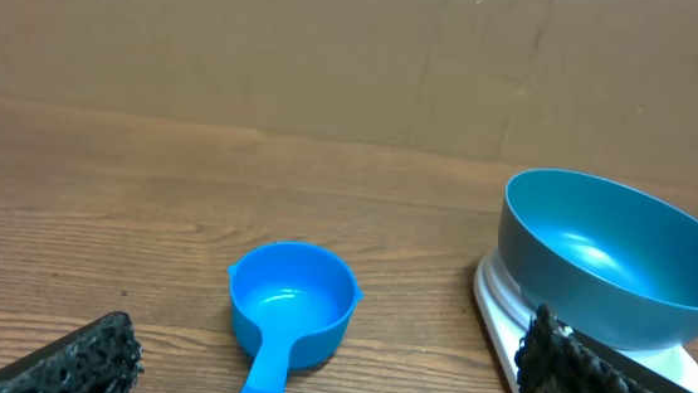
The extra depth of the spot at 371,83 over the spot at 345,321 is 32 cm.
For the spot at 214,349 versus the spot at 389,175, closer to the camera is the spot at 214,349.
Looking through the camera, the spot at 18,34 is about 53 cm away.
